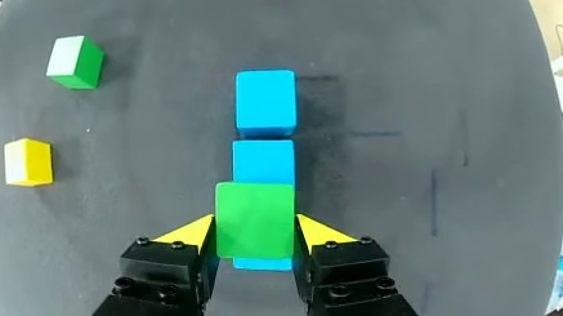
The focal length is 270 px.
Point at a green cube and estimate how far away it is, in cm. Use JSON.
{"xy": [254, 213], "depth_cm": 9.4}
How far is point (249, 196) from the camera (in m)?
0.10
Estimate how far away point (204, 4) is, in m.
0.18
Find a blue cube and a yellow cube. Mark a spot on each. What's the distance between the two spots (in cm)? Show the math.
Blue cube: pixel (266, 93), depth ≈ 13.7 cm
Yellow cube: pixel (31, 161), depth ≈ 13.7 cm
Offset across the image ≈ 16.9 cm
Depth offset = 13.7 - 13.7 = 0.0 cm
Straight-line distance = √(offset across the image² + depth offset²) = √(16.9² + 0.0²) = 16.9 cm
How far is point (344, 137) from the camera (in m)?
0.16
